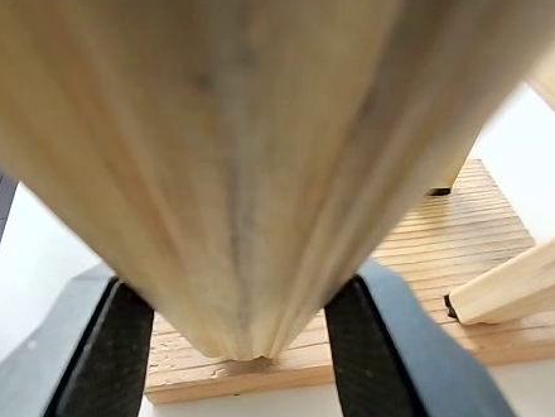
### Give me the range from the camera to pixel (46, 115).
About 3.9 cm.

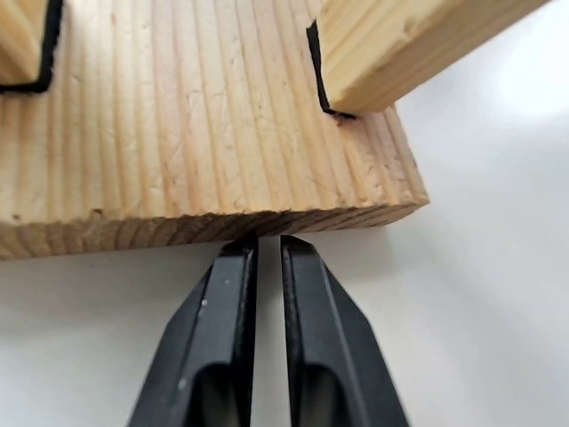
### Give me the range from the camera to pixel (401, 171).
About 9.8 cm.

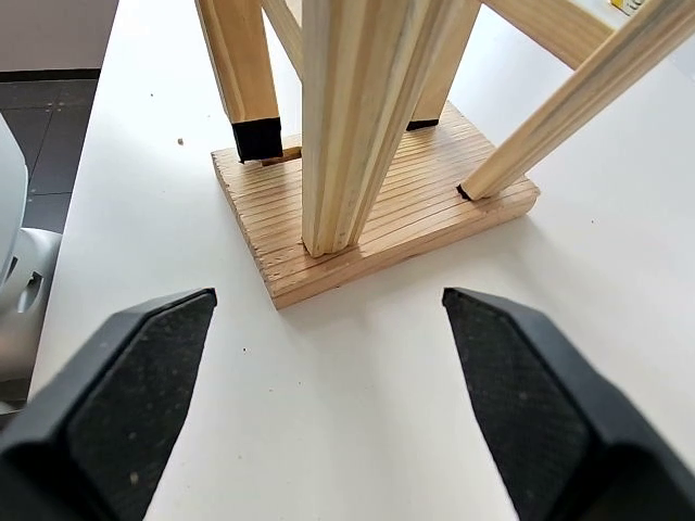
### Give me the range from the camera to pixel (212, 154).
About 24.1 cm.

